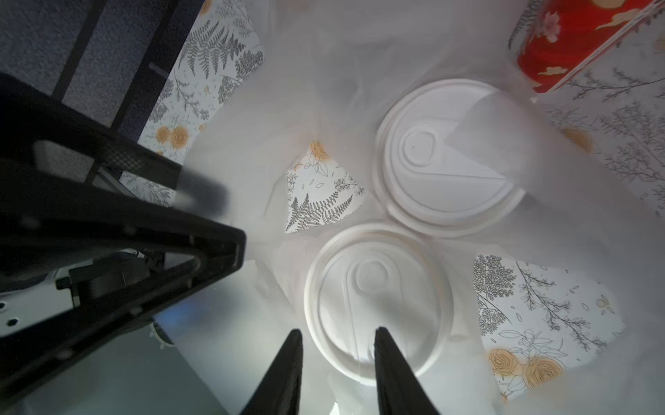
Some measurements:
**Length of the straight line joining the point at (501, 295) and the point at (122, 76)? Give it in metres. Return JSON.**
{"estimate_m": 0.691}

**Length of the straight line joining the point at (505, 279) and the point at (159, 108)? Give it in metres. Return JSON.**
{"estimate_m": 0.612}

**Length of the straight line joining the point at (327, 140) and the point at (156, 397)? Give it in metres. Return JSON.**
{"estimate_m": 0.485}

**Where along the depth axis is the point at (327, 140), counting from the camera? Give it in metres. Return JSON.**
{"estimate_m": 0.337}

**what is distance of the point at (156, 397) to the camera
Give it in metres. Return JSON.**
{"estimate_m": 0.387}

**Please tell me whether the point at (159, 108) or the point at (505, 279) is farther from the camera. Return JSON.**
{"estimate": "point at (159, 108)"}

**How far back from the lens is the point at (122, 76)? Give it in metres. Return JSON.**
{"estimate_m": 0.431}

